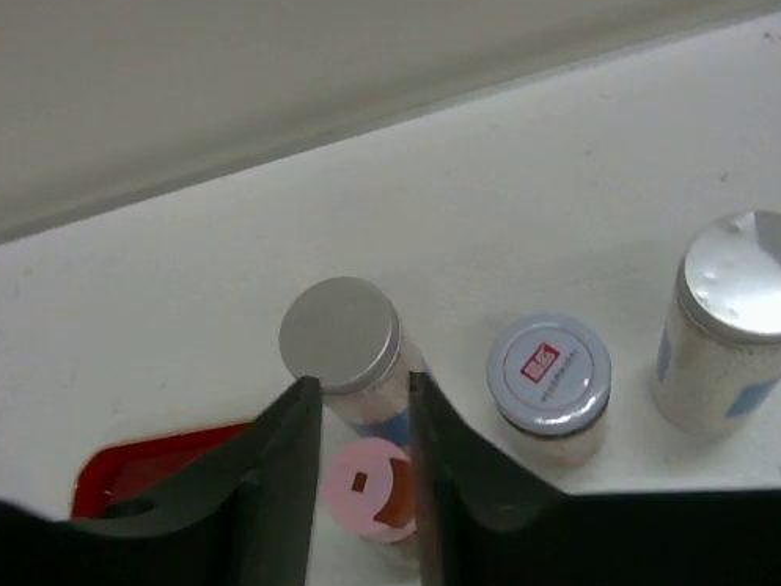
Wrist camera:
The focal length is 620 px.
Is the grey-lidded jar at pixel (761, 275) positioned less than 10 inches from the arm's fingertips? Yes
